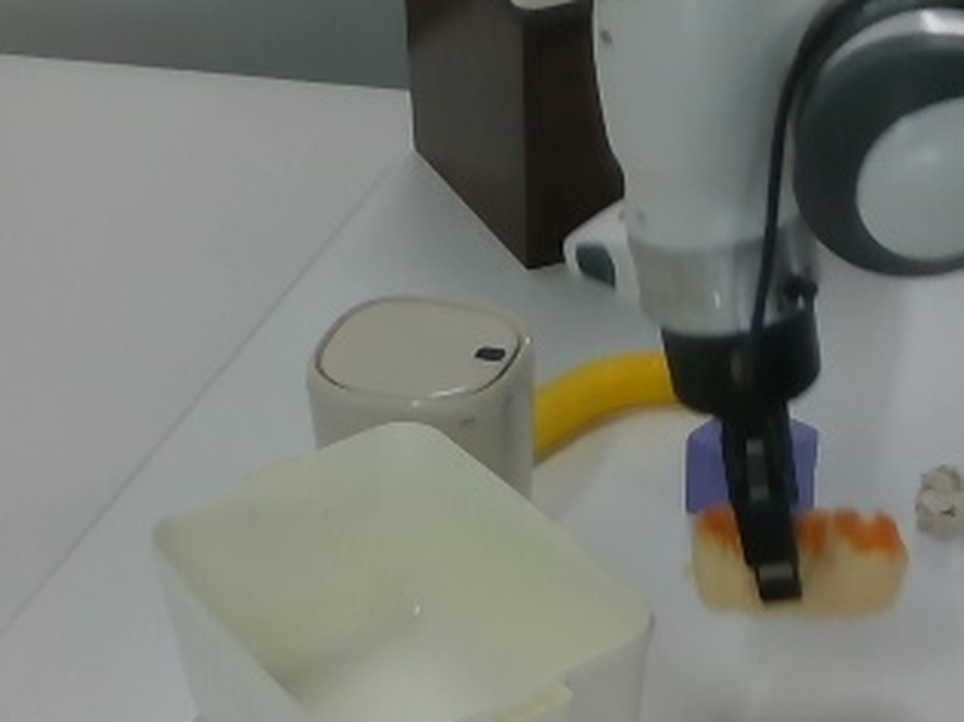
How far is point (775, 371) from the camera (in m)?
0.893
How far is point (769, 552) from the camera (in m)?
0.936
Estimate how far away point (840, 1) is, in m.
0.790
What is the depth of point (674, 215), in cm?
84.3
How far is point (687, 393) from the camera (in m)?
0.917
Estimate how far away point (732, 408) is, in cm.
90.5
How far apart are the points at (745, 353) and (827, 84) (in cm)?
17.0
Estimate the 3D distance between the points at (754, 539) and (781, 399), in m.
0.071
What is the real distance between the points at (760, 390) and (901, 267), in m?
0.148
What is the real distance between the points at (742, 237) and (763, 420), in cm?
10.4
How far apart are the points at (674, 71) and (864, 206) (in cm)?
11.3
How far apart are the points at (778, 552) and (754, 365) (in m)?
0.103
